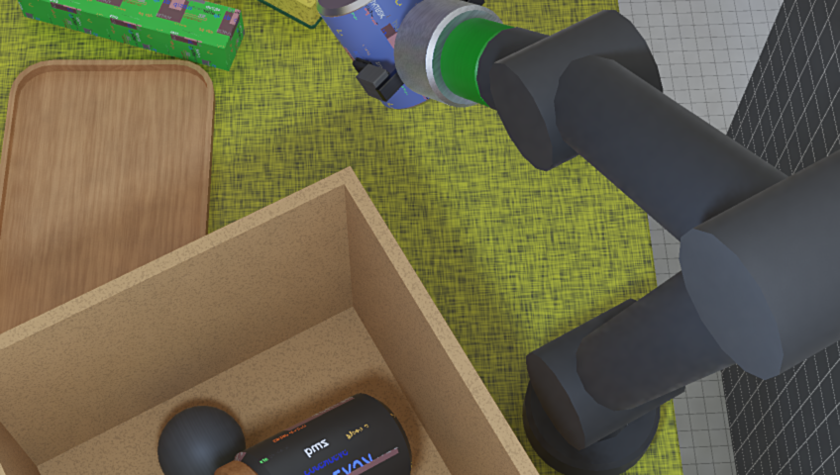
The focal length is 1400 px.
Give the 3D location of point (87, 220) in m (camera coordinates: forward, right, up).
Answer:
(1.187, -0.281, 0.015)

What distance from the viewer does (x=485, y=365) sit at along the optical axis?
1.140 metres

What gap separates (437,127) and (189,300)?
336 mm

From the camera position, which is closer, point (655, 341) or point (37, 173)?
point (655, 341)

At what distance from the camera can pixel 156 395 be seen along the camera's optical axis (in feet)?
3.606

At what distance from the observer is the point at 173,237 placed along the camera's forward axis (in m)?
1.181

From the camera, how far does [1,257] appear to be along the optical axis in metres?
1.171

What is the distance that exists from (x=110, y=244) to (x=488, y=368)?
33.4 centimetres

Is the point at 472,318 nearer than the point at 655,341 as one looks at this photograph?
No

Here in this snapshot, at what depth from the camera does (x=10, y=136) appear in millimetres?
1211

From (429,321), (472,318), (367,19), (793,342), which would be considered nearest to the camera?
(793,342)

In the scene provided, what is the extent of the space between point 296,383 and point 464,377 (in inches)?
10.25

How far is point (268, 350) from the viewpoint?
1.139 m

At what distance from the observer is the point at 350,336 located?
3.758 feet

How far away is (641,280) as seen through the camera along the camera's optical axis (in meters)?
1.175

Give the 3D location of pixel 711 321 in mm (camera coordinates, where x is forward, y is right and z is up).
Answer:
(692, 144, -41)

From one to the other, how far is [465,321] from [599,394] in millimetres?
213

